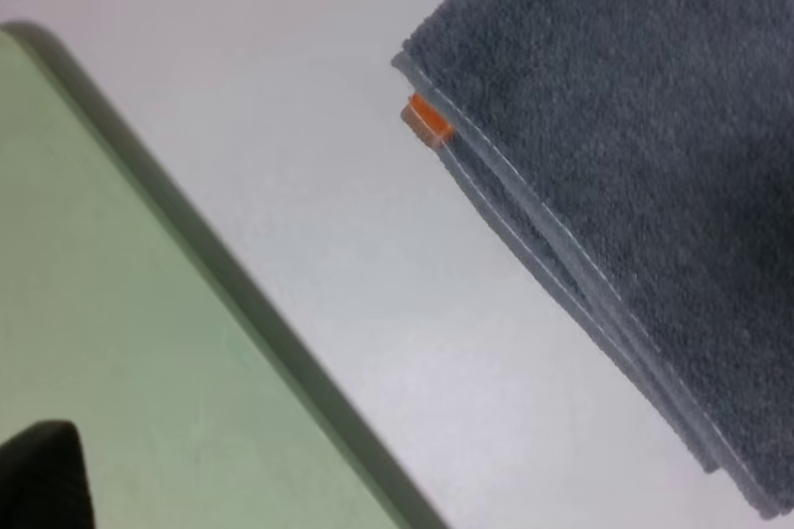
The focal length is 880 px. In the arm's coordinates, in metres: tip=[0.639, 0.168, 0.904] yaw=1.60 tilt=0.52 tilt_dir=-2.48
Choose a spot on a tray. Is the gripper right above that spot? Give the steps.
Tray: at (120, 343)
Spot straight below the gripper: (595, 356)
Offset right in the picture ≈ -0.184 m
Offset up in the picture ≈ 0.001 m
Picture right, in the arm's axes = (cos(yaw), sin(yaw)) = (cos(1.60), sin(1.60)) = (-0.029, 1.000)
Picture up, in the arm's axes = (-sin(yaw), cos(yaw)) = (-1.000, -0.029)
Move = offset right × picture right + offset up × picture up = -0.184 × (-0.029, 1.000) + 0.001 × (-1.000, -0.029) = (0.004, -0.184) m
Target = tip + move = (0.639, 0.168) + (0.004, -0.184) = (0.643, -0.016) m
Distance to move = √(0.004² + (-0.184)²) = 0.184 m
Lined up (within 0.02 m)? 0.184 ≥ 0.02, so no
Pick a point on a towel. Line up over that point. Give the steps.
Towel: at (670, 152)
Spot straight below the gripper: (595, 356)
Offset right in the picture ≈ 0.024 m
Offset up in the picture ≈ 0.062 m
Picture right, in the arm's axes = (cos(yaw), sin(yaw)) = (cos(1.60), sin(1.60)) = (-0.029, 1.000)
Picture up, in the arm's axes = (-sin(yaw), cos(yaw)) = (-1.000, -0.029)
Move = offset right × picture right + offset up × picture up = 0.024 × (-0.029, 1.000) + 0.062 × (-1.000, -0.029) = (-0.063, 0.022) m
Target = tip + move = (0.639, 0.168) + (-0.063, 0.022) = (0.576, 0.190) m
Distance to move = √((-0.063)² + 0.022²) = 0.067 m
Lined up before moving (within 0.02 m)? 0.067 ≥ 0.02, so no
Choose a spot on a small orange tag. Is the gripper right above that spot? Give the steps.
Small orange tag: at (426, 121)
Spot straight below the gripper: (595, 356)
Offset right in the picture ≈ -0.054 m
Offset up in the picture ≈ 0.078 m
Picture right, in the arm's axes = (cos(yaw), sin(yaw)) = (cos(1.60), sin(1.60)) = (-0.029, 1.000)
Picture up, in the arm's axes = (-sin(yaw), cos(yaw)) = (-1.000, -0.029)
Move = offset right × picture right + offset up × picture up = -0.054 × (-0.029, 1.000) + 0.078 × (-1.000, -0.029) = (-0.076, -0.056) m
Target = tip + move = (0.639, 0.168) + (-0.076, -0.056) = (0.563, 0.112) m
Distance to move = √((-0.076)² + (-0.056)²) = 0.094 m
Lined up (within 0.02 m)? 0.094 ≥ 0.02, so no
